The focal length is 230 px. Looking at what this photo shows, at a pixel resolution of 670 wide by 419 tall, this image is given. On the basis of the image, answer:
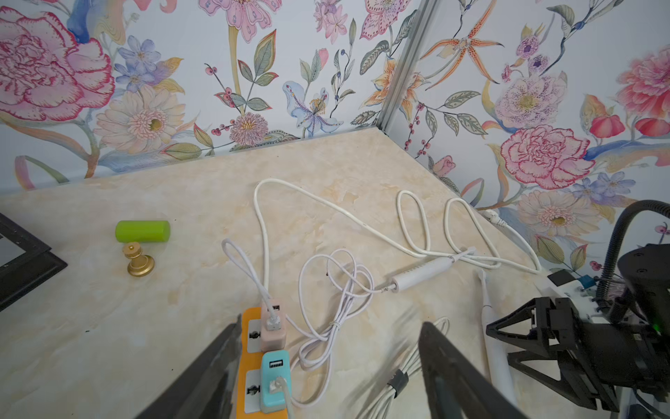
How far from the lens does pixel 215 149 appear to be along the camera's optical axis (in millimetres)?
532

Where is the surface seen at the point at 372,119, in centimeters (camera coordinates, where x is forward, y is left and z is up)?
(80.6, -14.0, 27.2)

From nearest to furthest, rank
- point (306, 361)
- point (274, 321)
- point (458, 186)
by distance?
point (274, 321), point (306, 361), point (458, 186)

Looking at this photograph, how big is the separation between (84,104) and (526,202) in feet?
2.922

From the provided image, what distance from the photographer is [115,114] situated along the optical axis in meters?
0.384

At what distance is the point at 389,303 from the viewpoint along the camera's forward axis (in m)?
0.374

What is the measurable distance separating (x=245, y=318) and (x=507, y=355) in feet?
1.229

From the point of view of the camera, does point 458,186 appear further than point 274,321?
Yes

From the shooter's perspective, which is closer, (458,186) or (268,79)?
(268,79)

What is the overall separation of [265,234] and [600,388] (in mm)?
437

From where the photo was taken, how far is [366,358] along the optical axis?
31.3 cm

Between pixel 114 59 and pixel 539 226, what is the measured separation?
887 mm

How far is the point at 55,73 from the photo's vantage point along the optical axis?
320mm

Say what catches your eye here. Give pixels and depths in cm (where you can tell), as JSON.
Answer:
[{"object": "green cylinder", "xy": [142, 230], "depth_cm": 32.8}, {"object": "pink charger", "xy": [274, 342], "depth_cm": 23.6}, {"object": "gold knob", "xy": [139, 260], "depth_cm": 30.5}, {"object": "teal charger", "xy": [273, 374]}, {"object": "orange power strip", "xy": [250, 362], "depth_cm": 25.2}]

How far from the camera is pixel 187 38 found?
380 mm

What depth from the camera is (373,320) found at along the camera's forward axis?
1.149ft

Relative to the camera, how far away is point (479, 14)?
21.62 inches

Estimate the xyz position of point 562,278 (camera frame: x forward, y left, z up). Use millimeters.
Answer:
(334, -329, -99)
